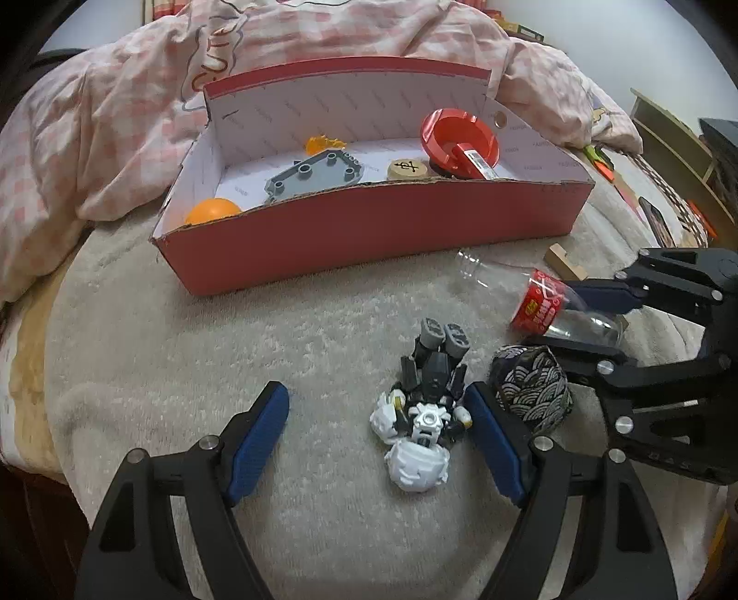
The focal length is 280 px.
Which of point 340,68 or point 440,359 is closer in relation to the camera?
point 440,359

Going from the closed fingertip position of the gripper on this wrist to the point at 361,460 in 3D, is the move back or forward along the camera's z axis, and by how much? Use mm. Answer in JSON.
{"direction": "back", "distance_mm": 28}

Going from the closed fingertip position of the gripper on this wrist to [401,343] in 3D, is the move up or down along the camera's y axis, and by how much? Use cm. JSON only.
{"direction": "up", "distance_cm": 1.9}

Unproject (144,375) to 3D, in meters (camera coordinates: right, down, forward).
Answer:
(-0.125, 0.036, 0.112)

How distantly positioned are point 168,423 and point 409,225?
15.7 centimetres

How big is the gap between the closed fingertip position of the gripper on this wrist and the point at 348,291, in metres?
0.048

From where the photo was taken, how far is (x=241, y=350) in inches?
4.94

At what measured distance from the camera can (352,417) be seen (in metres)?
0.112

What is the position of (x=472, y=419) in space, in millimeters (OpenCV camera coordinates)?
(38, 43, 100)

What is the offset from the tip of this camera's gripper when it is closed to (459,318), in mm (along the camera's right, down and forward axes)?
(43, -30, 9)

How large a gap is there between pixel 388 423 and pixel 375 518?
0.041m

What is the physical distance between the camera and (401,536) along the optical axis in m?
0.085

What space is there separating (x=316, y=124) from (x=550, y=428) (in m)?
0.284

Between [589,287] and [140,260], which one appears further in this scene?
[140,260]

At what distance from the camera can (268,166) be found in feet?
0.706

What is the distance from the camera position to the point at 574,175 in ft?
0.527

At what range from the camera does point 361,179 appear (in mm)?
200

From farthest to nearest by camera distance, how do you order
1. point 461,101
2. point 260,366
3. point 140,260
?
point 461,101 > point 140,260 > point 260,366

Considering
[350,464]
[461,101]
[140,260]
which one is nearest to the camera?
[350,464]

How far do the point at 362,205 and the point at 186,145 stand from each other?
8.15 inches

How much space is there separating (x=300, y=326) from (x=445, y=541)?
0.388 feet

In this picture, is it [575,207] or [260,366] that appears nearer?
[260,366]

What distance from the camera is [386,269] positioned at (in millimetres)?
155

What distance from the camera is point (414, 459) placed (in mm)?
87

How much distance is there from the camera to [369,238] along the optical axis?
0.141 m

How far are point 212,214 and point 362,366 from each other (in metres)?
0.109

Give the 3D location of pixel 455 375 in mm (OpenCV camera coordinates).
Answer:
(32, 26, 107)
